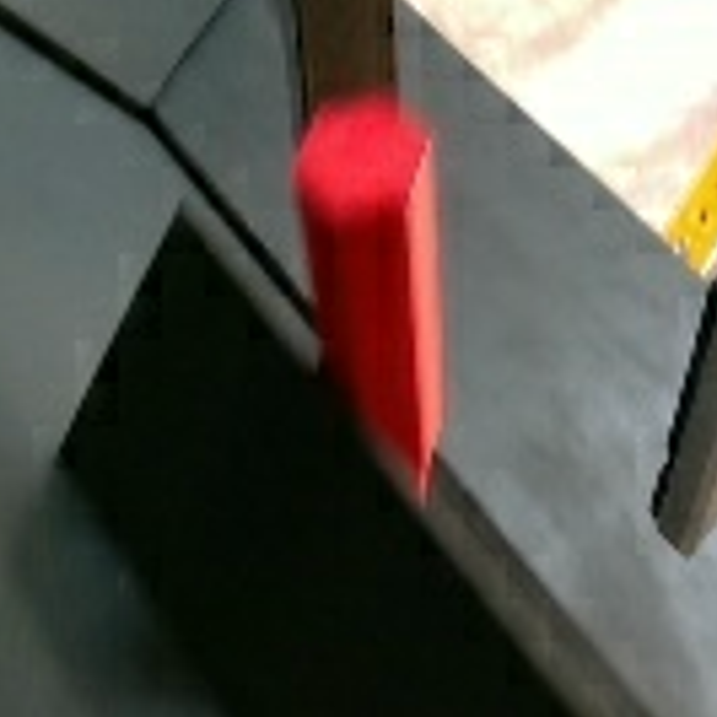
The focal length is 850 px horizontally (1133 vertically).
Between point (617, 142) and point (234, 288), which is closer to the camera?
point (234, 288)

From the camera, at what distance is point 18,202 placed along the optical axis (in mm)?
280

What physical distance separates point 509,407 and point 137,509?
271mm

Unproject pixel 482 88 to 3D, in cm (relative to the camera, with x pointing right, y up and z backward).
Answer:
(8.1, 12.9, -55.2)

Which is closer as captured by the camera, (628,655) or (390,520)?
(390,520)

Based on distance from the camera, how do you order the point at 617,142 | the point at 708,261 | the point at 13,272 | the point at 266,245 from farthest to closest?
the point at 617,142 > the point at 708,261 > the point at 266,245 > the point at 13,272

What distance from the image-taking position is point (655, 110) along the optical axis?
586mm

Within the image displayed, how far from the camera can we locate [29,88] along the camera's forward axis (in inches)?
15.56

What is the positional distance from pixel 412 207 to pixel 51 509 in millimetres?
85

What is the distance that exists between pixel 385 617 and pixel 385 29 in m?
0.078

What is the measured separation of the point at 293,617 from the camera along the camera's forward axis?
0.151 meters

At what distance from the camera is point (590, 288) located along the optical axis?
1.519 feet

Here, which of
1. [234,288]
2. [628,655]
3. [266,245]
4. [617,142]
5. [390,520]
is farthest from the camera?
[617,142]

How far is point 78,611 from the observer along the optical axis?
15.1 cm

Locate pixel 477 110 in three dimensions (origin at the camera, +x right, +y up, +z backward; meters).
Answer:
(0.075, 0.116, -0.539)

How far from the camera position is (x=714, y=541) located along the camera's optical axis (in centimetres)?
37.9

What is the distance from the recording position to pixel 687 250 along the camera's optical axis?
526mm

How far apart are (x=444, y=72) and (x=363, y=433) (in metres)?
0.438

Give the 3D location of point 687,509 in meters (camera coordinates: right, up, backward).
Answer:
(0.046, -0.016, -0.113)

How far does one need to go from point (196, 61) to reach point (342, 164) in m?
0.433

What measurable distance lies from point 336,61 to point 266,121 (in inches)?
14.79

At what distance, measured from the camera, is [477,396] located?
16.49 inches

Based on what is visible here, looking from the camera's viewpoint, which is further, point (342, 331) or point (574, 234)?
point (574, 234)
